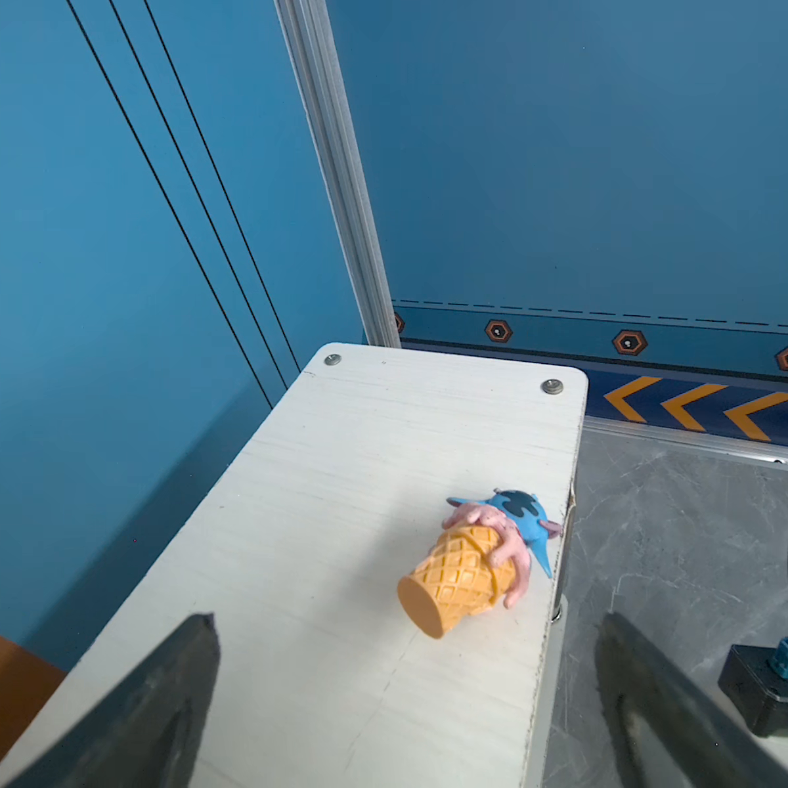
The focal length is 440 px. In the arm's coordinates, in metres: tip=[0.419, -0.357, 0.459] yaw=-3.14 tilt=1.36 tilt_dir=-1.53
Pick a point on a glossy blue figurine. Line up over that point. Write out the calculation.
Glossy blue figurine: pixel (520, 504)
Where the gripper would land: (461, 760)
Gap right in the picture ≈ 0.036 m
Gap up in the picture ≈ 0.071 m
Picture right, in the arm's axes = (cos(yaw), sin(yaw)) = (cos(-3.14), sin(-3.14)) = (-1.000, -0.002)
Picture up, in the arm's axes = (-sin(yaw), cos(yaw)) = (0.002, -1.000)
Move = gap right · picture right + gap up · picture up = 0.036 · (-1.000, -0.002) + 0.071 · (0.002, -1.000) = (-0.036, -0.071) m
Target = tip + move = (0.419, -0.357) + (-0.036, -0.071) = (0.383, -0.428) m
Length of the move = √((-0.036)² + (-0.071)²) = 0.080 m
Lined up before moving (within 0.02 m)? 0.080 ≥ 0.02, so no
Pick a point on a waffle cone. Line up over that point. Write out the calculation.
Waffle cone: pixel (454, 584)
Where the gripper would land: (461, 760)
Gap right in the picture ≈ 0.007 m
Gap up in the picture ≈ 0.036 m
Picture right, in the arm's axes = (cos(yaw), sin(yaw)) = (cos(-3.14), sin(-3.14)) = (-1.000, -0.002)
Picture up, in the arm's axes = (-sin(yaw), cos(yaw)) = (0.002, -1.000)
Move = gap right · picture right + gap up · picture up = 0.007 · (-1.000, -0.002) + 0.036 · (0.002, -1.000) = (-0.007, -0.036) m
Target = tip + move = (0.419, -0.357) + (-0.007, -0.036) = (0.412, -0.393) m
Length of the move = √((-0.007)² + (-0.036)²) = 0.037 m
Lined up before moving (within 0.02 m)? 0.037 ≥ 0.02, so no
